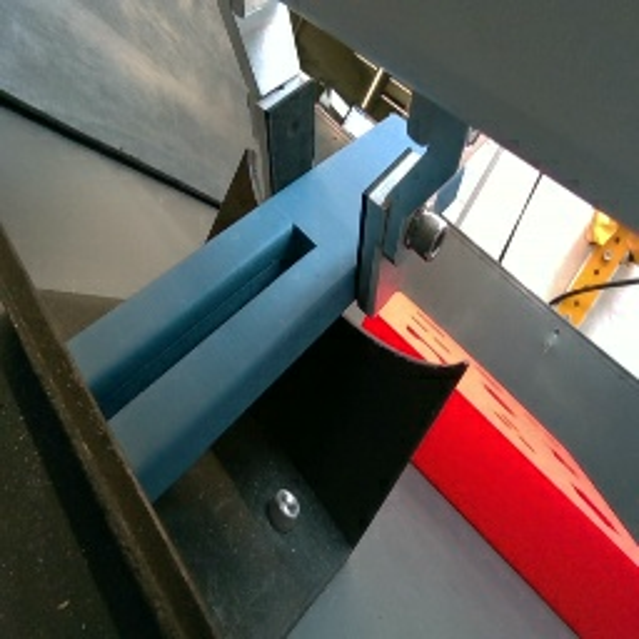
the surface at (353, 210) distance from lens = 0.139 m
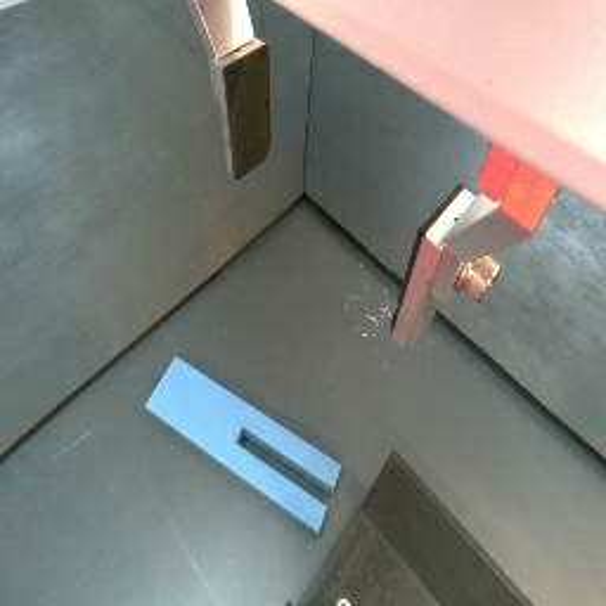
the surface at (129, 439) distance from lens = 0.290 m
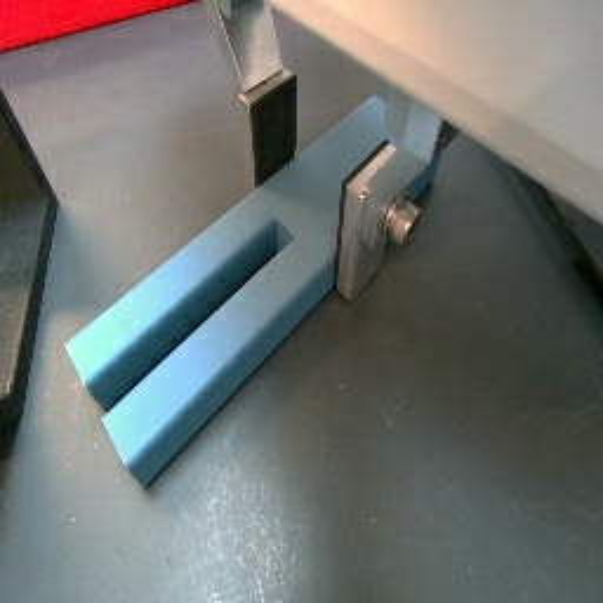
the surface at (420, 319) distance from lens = 0.134 m
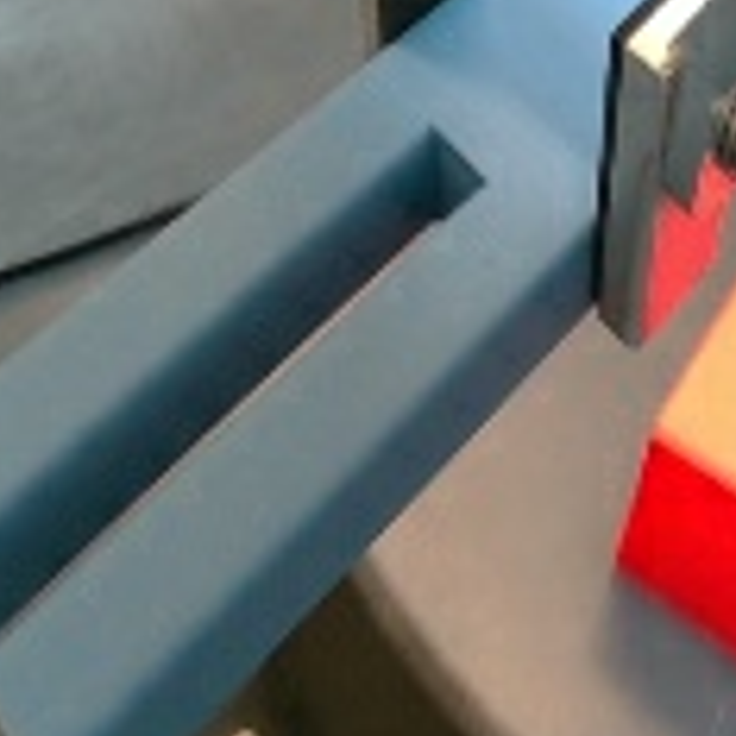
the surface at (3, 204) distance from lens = 0.389 m
